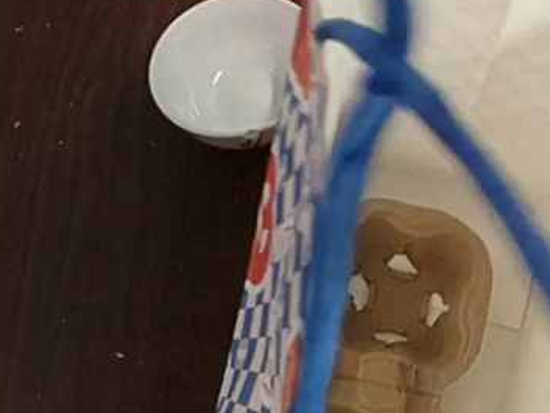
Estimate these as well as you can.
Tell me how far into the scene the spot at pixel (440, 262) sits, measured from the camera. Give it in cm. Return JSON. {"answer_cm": 31.9}
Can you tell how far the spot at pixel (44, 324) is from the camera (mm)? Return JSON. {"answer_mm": 359}
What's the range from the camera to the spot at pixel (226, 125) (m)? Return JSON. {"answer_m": 0.375}
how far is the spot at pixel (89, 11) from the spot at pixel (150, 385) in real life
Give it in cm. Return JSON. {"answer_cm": 33.8}
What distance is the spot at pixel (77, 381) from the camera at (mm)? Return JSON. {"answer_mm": 344}
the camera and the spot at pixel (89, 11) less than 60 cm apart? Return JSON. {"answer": true}
